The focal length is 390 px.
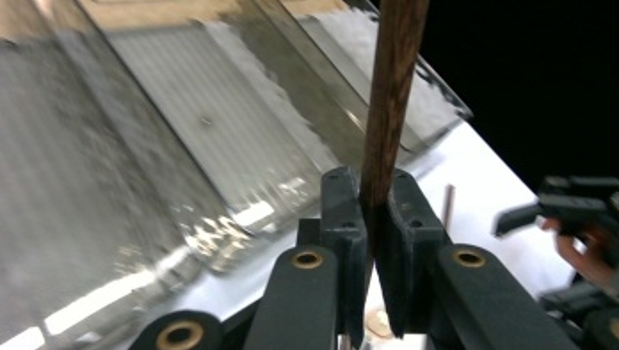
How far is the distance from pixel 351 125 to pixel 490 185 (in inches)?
11.07

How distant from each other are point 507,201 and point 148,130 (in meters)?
0.458

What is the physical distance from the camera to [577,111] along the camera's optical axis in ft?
2.822

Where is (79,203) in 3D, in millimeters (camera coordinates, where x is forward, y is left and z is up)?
(271, 156, -19)

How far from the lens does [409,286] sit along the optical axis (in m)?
0.074

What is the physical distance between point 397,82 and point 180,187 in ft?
0.730

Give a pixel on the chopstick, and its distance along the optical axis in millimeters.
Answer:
(392,91), 70 millimeters

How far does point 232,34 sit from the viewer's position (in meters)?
0.411

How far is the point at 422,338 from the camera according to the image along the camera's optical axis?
0.333 metres

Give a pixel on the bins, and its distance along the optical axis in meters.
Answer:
(176,107), 0.353 meters

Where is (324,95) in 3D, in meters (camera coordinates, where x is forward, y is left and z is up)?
(0.349, -0.014, 0.073)

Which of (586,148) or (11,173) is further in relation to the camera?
(586,148)

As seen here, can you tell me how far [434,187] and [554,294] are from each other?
8.34 inches

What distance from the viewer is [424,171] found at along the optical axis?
46.7 centimetres

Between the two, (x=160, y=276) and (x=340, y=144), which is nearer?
(x=160, y=276)

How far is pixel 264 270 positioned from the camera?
1.004 ft

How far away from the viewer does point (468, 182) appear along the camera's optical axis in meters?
0.497

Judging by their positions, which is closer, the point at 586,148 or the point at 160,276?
the point at 160,276

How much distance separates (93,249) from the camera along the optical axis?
10.15 inches
